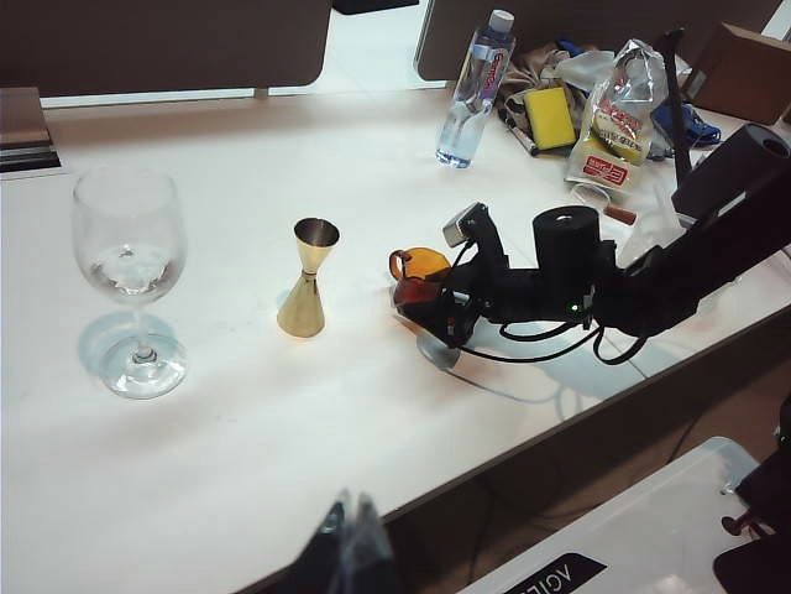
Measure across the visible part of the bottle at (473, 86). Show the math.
Real size: about 5.8 cm
Opposite edges: (459, 81), (495, 94)
Size in pixels = sqrt((495 - 459)^2 + (94 - 81)^2) = 38 px
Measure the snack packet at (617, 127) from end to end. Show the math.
Real size: about 26.7 cm
Opposite edges: (599, 184), (644, 44)
Size in pixels = sqrt((644 - 599)^2 + (184 - 44)^2) = 147 px
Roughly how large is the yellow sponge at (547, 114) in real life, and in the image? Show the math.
Real size: about 10.6 cm
Opposite edges: (541, 89), (557, 147)
Size in pixels = sqrt((557 - 541)^2 + (147 - 89)^2) = 60 px
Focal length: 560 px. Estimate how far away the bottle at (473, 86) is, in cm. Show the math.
Distance = focal length * real size / size in pixels = 560 * 5.8 / 38 = 85.5 cm
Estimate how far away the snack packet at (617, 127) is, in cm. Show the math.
Distance = focal length * real size / size in pixels = 560 * 26.7 / 147 = 101.7 cm
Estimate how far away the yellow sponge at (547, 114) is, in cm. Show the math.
Distance = focal length * real size / size in pixels = 560 * 10.6 / 60 = 98.9 cm
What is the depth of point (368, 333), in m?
0.628
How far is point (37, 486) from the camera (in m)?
0.436
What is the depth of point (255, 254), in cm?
67.4
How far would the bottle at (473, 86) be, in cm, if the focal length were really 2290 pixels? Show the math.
Distance = focal length * real size / size in pixels = 2290 * 5.8 / 38 = 349.5 cm
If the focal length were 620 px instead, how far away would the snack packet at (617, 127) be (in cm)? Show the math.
Distance = focal length * real size / size in pixels = 620 * 26.7 / 147 = 112.6 cm
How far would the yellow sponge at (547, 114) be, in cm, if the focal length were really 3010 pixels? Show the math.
Distance = focal length * real size / size in pixels = 3010 * 10.6 / 60 = 531.8 cm
